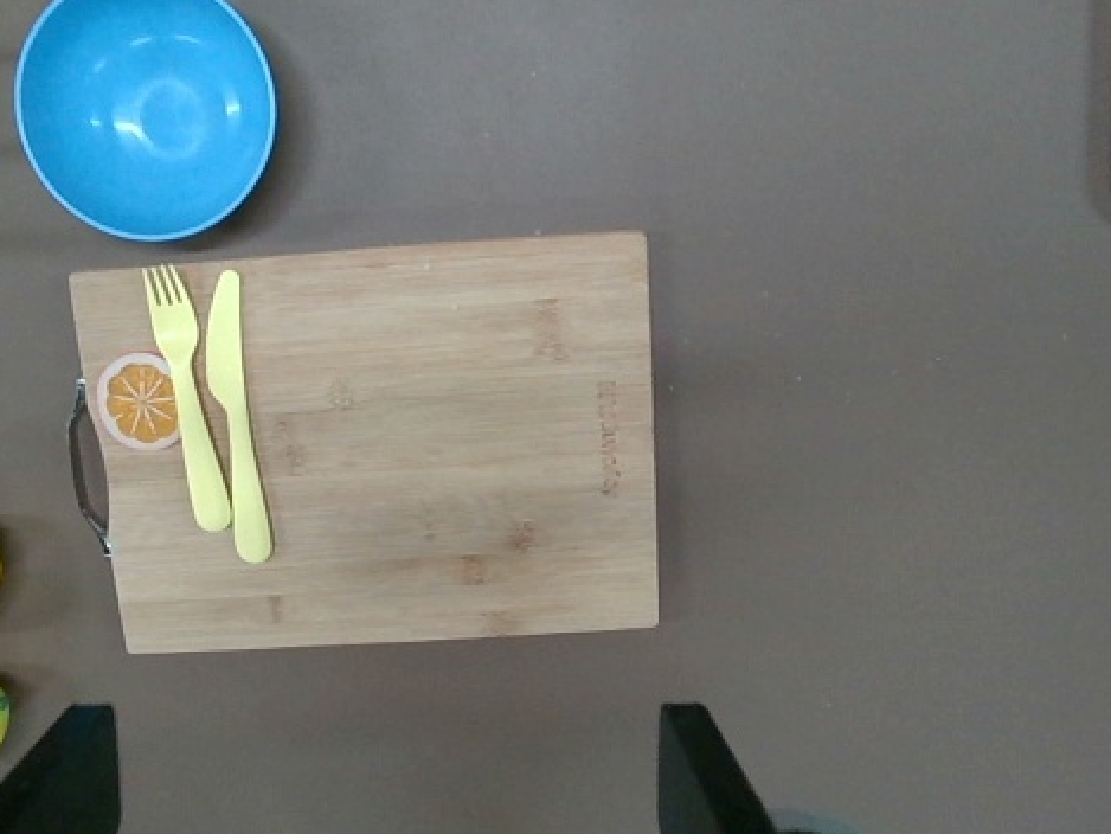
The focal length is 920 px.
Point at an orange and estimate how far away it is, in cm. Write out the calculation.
Position in the image: (138, 403)
Opposite edges: (137, 354), (137, 448)
Apparent size = 448 − 354 = 94 px
True size ≈ 5.6 cm
Depth = focal length × true size / apparent size = 920 × 5.6 / 94 = 54.8 cm
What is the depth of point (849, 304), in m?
0.524
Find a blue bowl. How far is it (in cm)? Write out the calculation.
Position in the image: (143, 81)
Opposite edges: (48, 8), (241, 200)
Apparent size = √((241 − 48)² + (200 − 8)²) = 272 px
True size ≈ 13.3 cm
Depth = focal length × true size / apparent size = 920 × 13.3 / 272 = 45.0 cm
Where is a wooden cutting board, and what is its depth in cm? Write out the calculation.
Position in the image: (453, 392)
Opposite edges: (106, 460), (652, 429)
Apparent size = √((652 − 106)² + (460 − 429)²) = 547 px
True size ≈ 32.0 cm
Depth = focal length × true size / apparent size = 920 × 32.0 / 547 = 53.8 cm
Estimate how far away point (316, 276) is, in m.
0.517
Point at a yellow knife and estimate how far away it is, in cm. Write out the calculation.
Position in the image: (221, 344)
Opposite edges: (218, 281), (252, 563)
Apparent size = √((252 − 218)² + (563 − 281)²) = 284 px
True size ≈ 16.7 cm
Depth = focal length × true size / apparent size = 920 × 16.7 / 284 = 54.1 cm
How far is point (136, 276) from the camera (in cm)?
52.1
